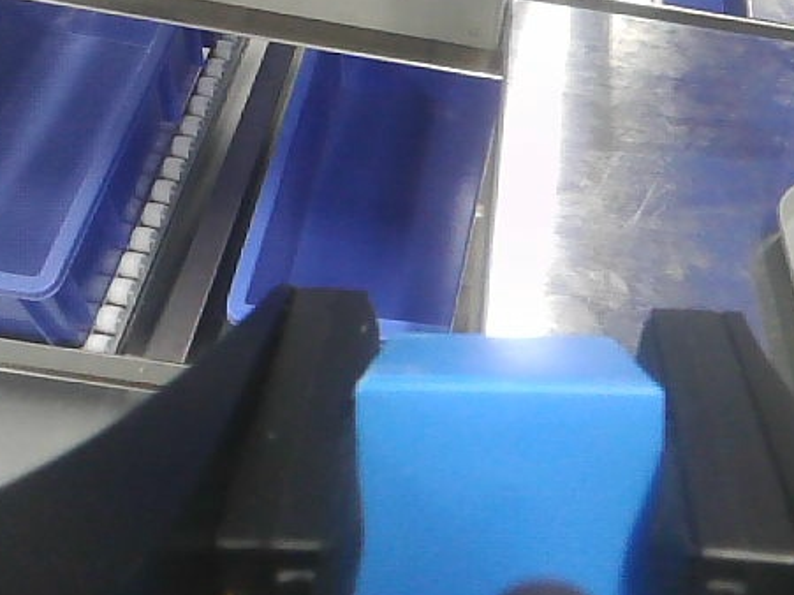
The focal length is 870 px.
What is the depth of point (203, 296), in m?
1.075
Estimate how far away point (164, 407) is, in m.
0.086
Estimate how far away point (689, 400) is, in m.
0.096
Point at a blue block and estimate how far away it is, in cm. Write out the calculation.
Position in the image: (511, 451)
Edge pixels: (361, 484), (649, 490)
Apparent size = √((649 − 361)² + (490 − 484)²) = 288 px
True size ≈ 3.1 cm
Depth = focal length × true size / apparent size = 870 × 3.1 / 288 = 9.4 cm
